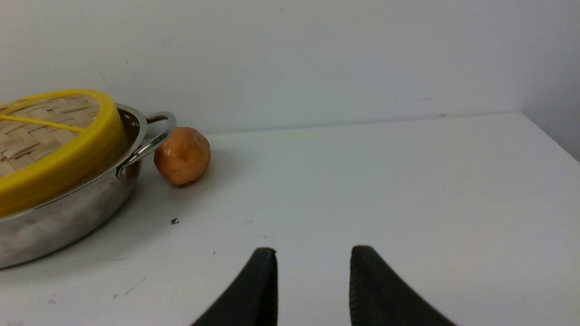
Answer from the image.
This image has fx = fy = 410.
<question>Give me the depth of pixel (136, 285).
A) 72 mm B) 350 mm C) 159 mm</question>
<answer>B) 350 mm</answer>
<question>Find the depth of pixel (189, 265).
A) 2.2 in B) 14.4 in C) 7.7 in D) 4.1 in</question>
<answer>B) 14.4 in</answer>
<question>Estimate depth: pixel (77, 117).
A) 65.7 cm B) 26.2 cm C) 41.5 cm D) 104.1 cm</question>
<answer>C) 41.5 cm</answer>
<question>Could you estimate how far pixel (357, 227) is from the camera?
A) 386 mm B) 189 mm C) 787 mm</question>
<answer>A) 386 mm</answer>
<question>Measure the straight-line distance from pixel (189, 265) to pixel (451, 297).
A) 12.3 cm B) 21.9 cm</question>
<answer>B) 21.9 cm</answer>
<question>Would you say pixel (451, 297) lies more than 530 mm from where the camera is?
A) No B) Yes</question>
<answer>A) No</answer>
